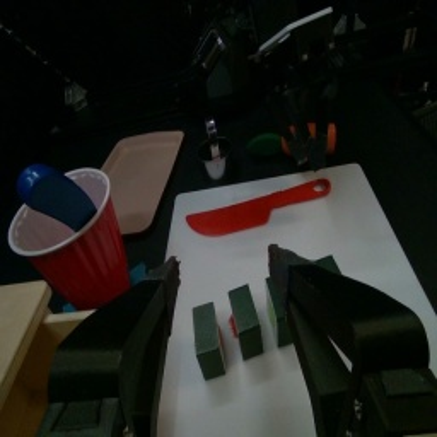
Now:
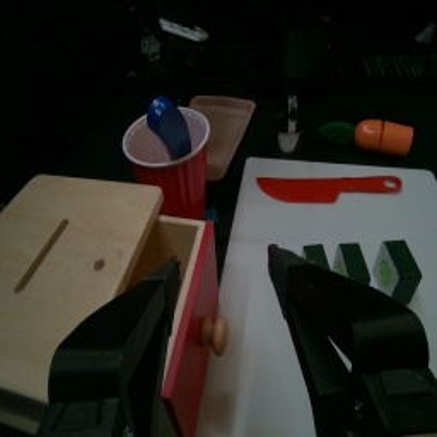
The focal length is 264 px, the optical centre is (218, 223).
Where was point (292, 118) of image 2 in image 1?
[214, 143]
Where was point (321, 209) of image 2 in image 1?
[253, 234]
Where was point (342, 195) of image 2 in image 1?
[273, 212]
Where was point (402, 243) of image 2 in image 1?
[329, 258]
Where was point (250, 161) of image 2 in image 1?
[179, 198]
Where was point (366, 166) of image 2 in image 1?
[295, 174]
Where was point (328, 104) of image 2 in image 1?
[256, 116]
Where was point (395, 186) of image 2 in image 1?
[324, 189]
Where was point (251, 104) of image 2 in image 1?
[179, 135]
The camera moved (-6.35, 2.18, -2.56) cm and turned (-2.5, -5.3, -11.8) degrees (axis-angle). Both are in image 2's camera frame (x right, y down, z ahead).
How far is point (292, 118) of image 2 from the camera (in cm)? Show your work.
Same point in image 1: (214, 143)
Lens distortion: small, but non-square pixels can throw off triangulation
Estimated depth ≈ 39.0 cm
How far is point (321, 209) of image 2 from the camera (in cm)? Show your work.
Same point in image 1: (253, 234)
Lens distortion: small
Corrected for the turn = (253, 234) rotated by (2.5, 5.3, 11.8) degrees = (276, 232)
Disparity in x = 276 − 321 = -45 px
Pixels from centre = 276 − 218 = 58 px
Depth = (focal length × move right − pixels from centre × move ahead) ÷ disparity = (264 × (-6.35) − 58 × (-2.56)) ÷ (-45) = (-1676.4 − (-148.48)) ÷ (-45) = -1527.92 ÷ (-45) = 34.0 cm
